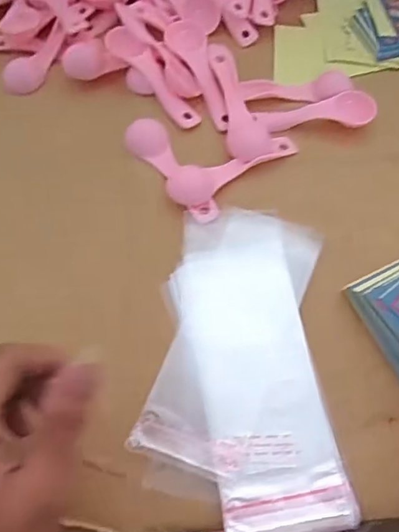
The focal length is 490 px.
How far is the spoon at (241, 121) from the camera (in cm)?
41.3
